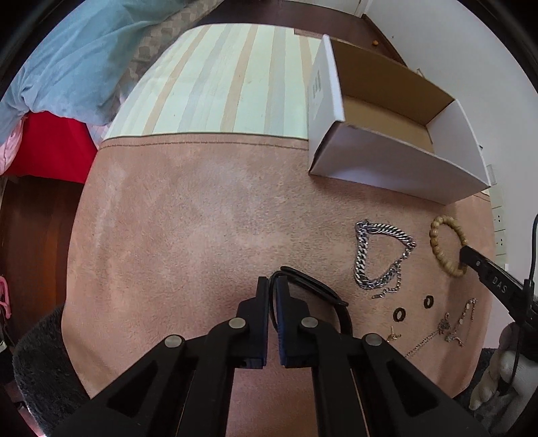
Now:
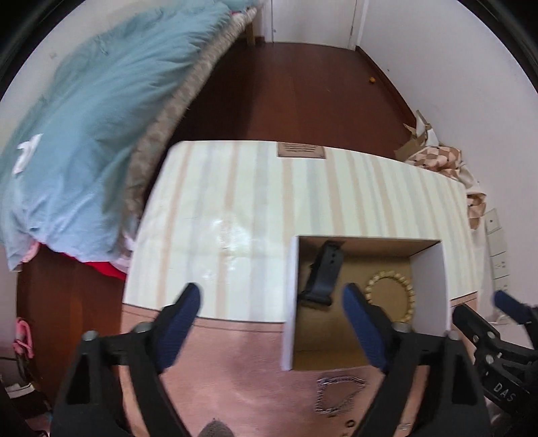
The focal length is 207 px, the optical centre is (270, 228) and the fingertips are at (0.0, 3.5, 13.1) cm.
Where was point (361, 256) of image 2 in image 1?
[381, 107]
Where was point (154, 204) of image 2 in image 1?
[164, 57]
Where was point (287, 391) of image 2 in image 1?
[314, 237]
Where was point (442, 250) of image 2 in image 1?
[459, 107]
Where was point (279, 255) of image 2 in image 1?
[299, 84]
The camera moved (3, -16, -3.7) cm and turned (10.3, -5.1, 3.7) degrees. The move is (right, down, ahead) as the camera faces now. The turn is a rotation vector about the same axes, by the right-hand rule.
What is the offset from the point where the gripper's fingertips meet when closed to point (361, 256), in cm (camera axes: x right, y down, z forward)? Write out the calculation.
Match in image 1: (381, 107)
Lens distortion: too large to triangulate
Depth ≈ 23.7 cm
Right of the camera ≈ 11.3 cm
Down from the camera ≈ 3.6 cm
From the fingertips = (right, down, depth) - fingertips = (11.3, 3.6, 23.7) - (0.0, 3.5, 13.1) = (11.3, 0.1, 10.6) cm
Between the fingers? no
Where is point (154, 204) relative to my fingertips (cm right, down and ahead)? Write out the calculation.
Match in image 1: (164, 57)
Lens distortion: too large to triangulate
Depth ≈ 27.8 cm
Right of the camera ≈ -17.6 cm
Down from the camera ≈ -3.6 cm
From the fingertips = (right, down, depth) - fingertips = (-17.6, -3.6, 27.8) - (0.0, 3.5, 13.1) = (-17.6, -7.1, 14.7) cm
Between the fingers? no
